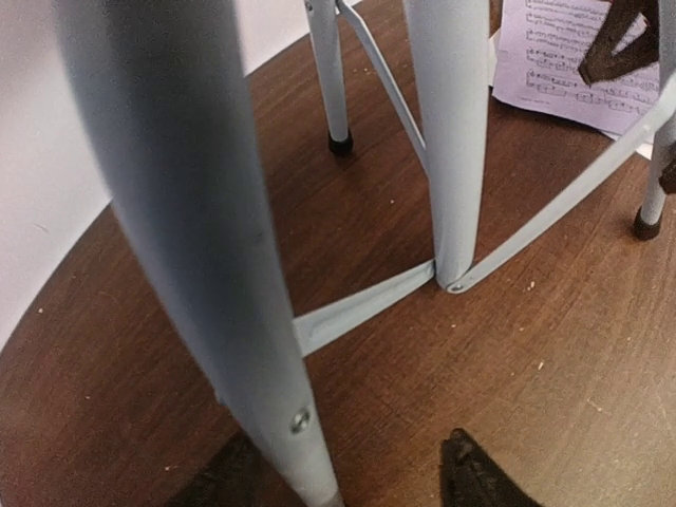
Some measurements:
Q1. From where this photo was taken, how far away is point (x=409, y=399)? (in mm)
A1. 184

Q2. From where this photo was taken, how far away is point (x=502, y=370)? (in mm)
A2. 178

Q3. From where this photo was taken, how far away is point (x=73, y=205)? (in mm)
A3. 336

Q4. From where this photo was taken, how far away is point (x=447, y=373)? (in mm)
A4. 186

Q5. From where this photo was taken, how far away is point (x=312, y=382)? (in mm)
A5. 202

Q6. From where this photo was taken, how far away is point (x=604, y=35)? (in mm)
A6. 120

